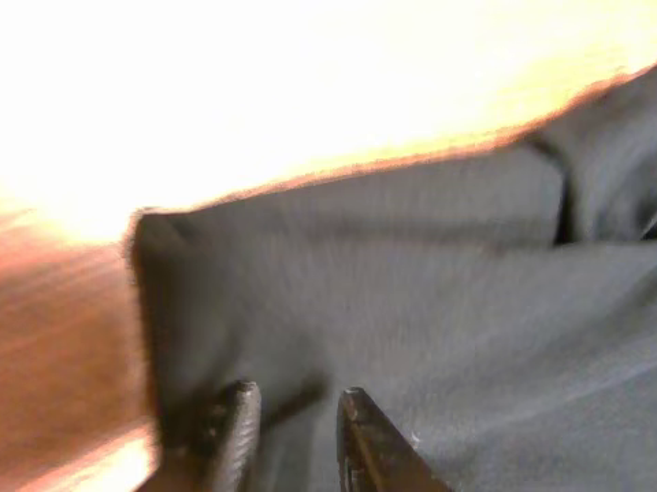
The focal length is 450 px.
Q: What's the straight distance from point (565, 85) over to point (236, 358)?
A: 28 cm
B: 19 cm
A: B: 19 cm
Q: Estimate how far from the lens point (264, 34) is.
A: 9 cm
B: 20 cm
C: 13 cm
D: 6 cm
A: C: 13 cm
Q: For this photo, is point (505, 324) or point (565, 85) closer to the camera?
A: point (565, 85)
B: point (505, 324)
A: B: point (505, 324)
